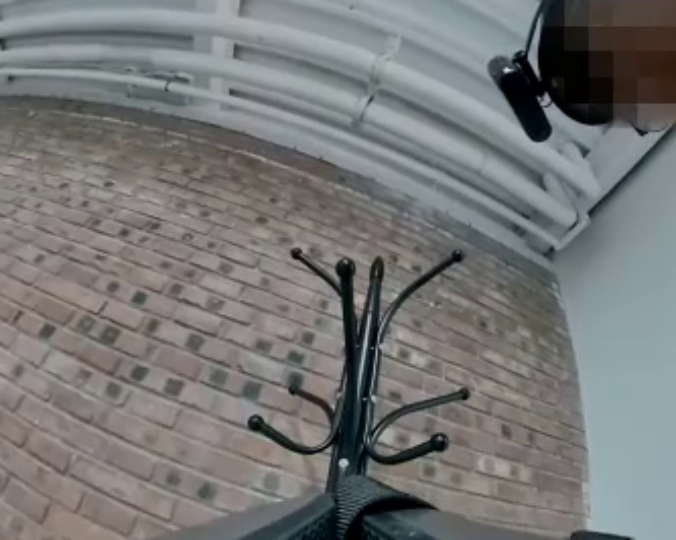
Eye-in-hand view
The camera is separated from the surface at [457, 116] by 108 cm.
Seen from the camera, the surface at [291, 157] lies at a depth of 130 cm.
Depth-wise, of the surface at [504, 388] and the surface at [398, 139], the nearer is the surface at [504, 388].
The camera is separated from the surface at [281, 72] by 112 cm.
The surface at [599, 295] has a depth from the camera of 110 cm.
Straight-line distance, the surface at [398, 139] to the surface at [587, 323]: 109 cm.
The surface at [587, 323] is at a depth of 109 cm.
